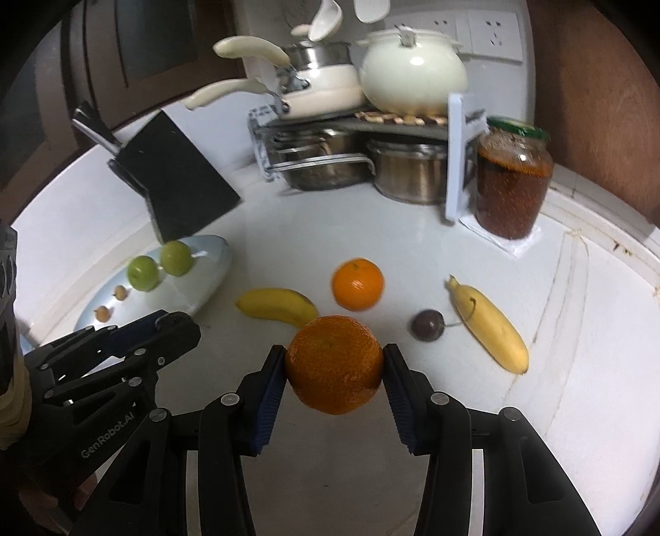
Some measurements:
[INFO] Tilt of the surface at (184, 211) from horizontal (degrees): 88
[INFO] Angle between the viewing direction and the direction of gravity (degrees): 50
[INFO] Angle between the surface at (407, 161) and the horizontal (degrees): 78
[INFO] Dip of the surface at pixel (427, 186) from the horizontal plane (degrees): 88
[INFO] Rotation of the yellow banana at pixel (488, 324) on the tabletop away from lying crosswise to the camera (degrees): 68
